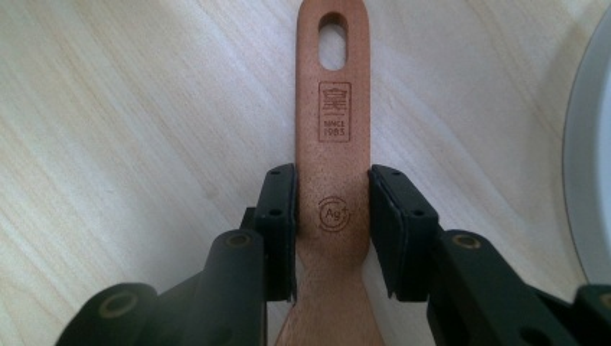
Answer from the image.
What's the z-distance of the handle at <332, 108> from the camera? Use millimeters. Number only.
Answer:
97
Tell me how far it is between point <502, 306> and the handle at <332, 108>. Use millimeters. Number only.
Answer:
66
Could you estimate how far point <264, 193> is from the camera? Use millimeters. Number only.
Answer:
80
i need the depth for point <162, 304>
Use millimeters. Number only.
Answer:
62
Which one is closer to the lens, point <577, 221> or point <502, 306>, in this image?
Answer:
point <502, 306>
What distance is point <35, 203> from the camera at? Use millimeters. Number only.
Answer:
114
